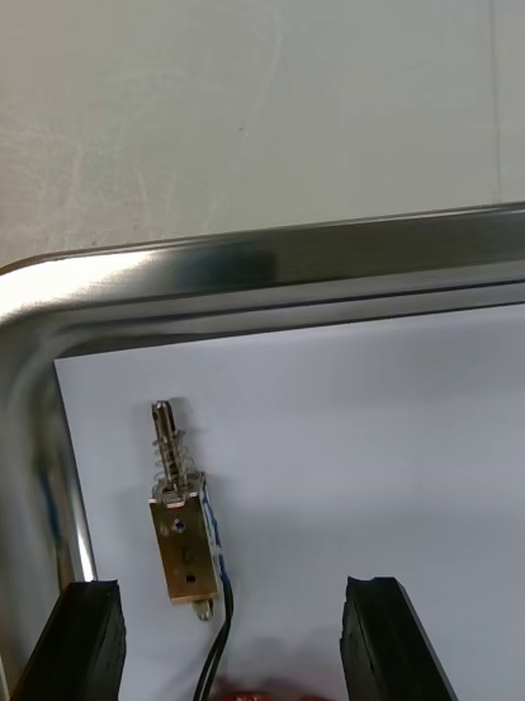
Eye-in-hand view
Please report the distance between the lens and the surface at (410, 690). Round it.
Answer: 7 centimeters
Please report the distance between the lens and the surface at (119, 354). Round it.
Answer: 13 centimeters
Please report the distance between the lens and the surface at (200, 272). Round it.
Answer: 10 centimeters
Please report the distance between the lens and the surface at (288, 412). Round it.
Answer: 14 centimeters
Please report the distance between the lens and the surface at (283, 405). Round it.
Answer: 14 centimeters
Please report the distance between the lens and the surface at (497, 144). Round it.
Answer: 14 centimeters
